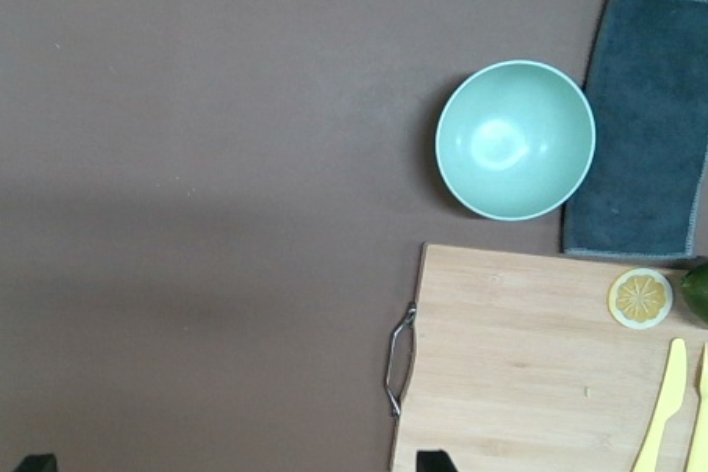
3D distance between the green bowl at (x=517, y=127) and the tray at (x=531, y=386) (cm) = 24.7
